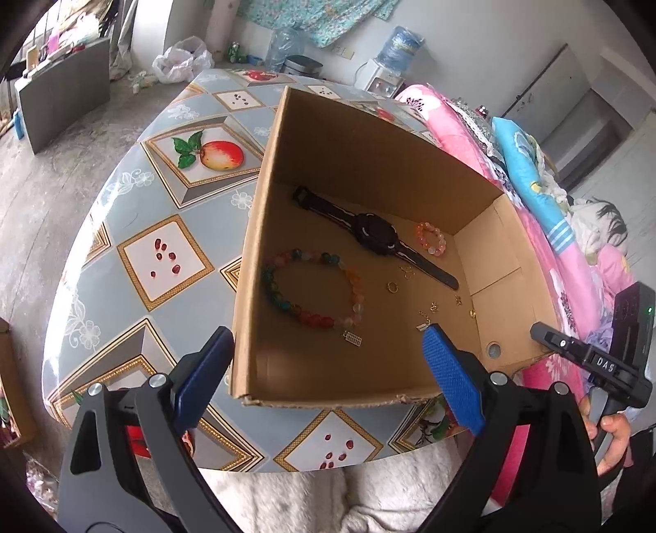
- Find which of point (252, 415) and point (425, 164) lies farther from the camera.
- point (425, 164)
- Find the distance between point (438, 308) and the camera.
- 26.9 cm
- How far from the camera would you say point (246, 85) is?
- 34.4 cm
- does point (146, 255) sit closer to the lens than point (385, 250) does
True or false?
- true
- If I'm looking through this camera, how far away is point (381, 176)?
- 25.8 cm
- Estimate the real-world distance between point (146, 255) and point (246, 85).
- 35.2 cm
